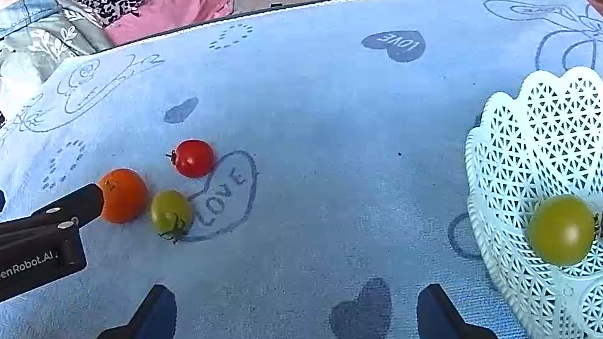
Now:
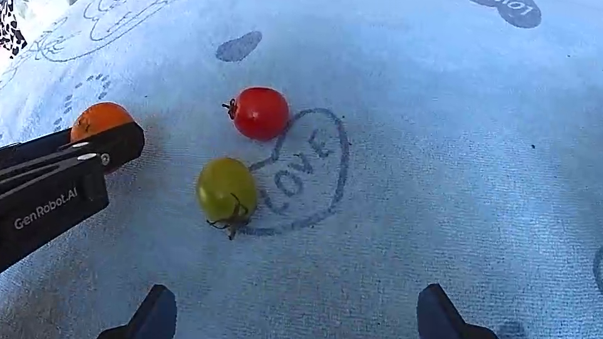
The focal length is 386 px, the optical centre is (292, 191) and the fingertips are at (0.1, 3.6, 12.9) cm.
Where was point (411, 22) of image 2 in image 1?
[313, 75]
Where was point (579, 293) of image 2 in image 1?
[435, 253]
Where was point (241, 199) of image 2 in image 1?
[180, 215]
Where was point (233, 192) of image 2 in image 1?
[175, 211]
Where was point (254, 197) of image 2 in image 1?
[191, 217]
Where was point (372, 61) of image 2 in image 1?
[280, 111]
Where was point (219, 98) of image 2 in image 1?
[165, 150]
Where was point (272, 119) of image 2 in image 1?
[202, 162]
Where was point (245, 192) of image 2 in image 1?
[184, 212]
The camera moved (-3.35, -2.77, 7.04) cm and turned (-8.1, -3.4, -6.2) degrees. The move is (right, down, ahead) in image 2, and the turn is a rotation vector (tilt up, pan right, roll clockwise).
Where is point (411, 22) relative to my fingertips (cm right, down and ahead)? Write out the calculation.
Same point in image 1: (313, 75)
Lens distortion: too large to triangulate
Estimated depth ≈ 25.0 cm
Right of the camera ≈ 8.6 cm
Down from the camera ≈ -12.1 cm
From the fingertips = (right, down, depth) - fingertips = (8.6, -12.1, 25.0) - (0.1, 3.6, 12.9) = (8.5, -15.7, 12.1) cm
Between the fingers? no
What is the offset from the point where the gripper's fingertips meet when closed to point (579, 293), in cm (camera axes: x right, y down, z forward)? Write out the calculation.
Same point in image 1: (435, 253)
Lens distortion: too large to triangulate
Estimated depth ≈ 12.3 cm
Right of the camera ≈ 11.9 cm
Down from the camera ≈ 4.2 cm
From the fingertips = (right, down, depth) - fingertips = (11.9, 4.2, 12.3) - (0.1, 3.6, 12.9) = (11.8, 0.6, -0.6) cm
Between the fingers? no
